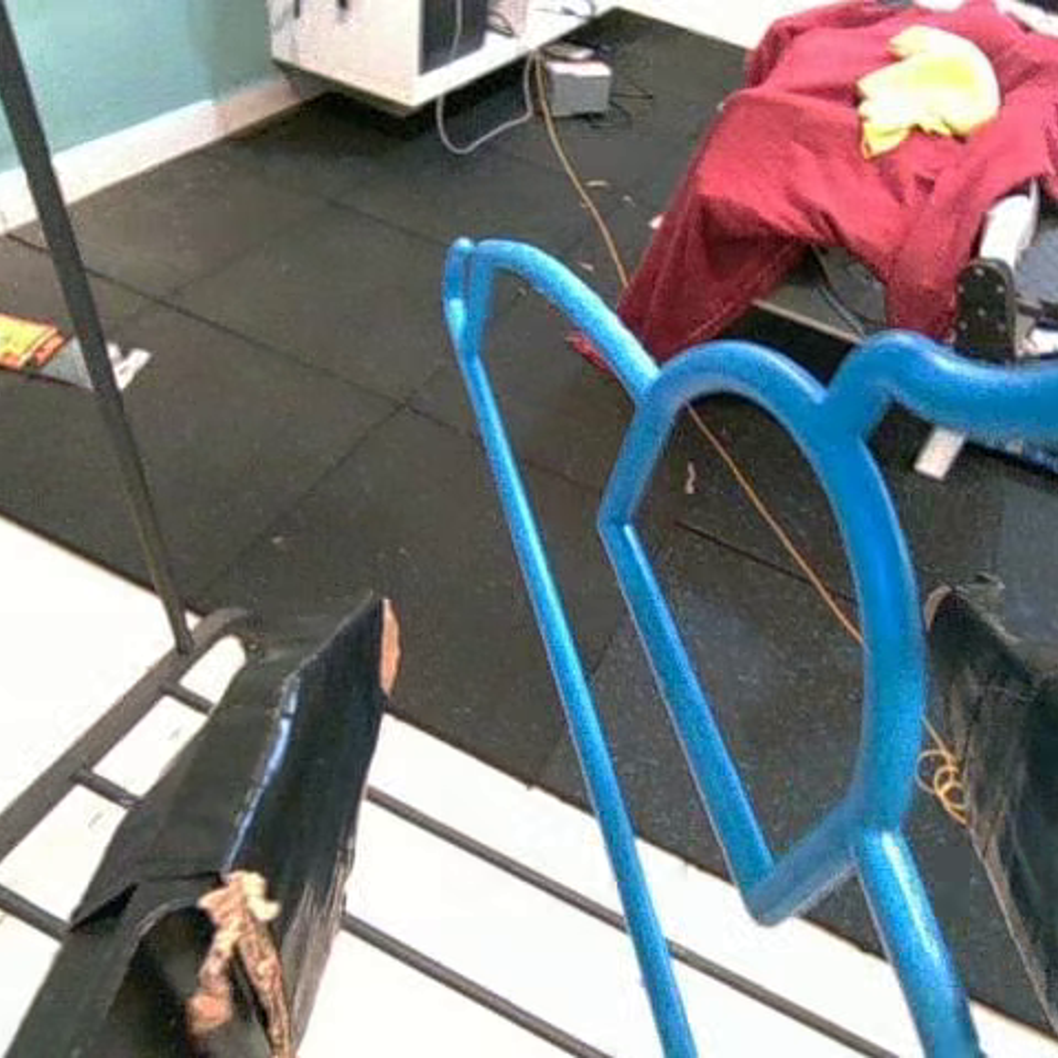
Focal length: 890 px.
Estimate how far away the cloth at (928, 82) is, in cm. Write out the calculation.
Physical span: about 17.0 cm
Edges: (862, 98), (990, 68)
Span in the image = sqrt((990 - 862)^2 + (98 - 68)^2) = 131 px
Depth = focal length * physical span / span in the image = 890 * 17.0 / 131 = 115.5 cm
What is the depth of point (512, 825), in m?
0.921
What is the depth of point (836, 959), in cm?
87.1
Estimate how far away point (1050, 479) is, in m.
1.414
